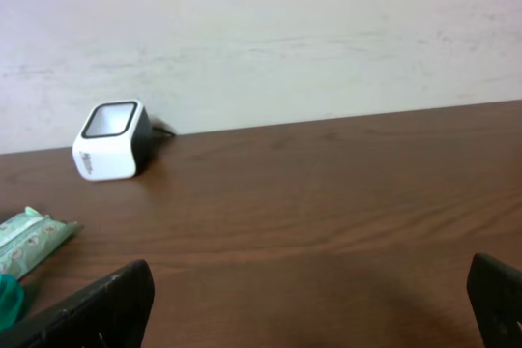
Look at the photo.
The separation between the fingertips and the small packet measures 15.0 inches.
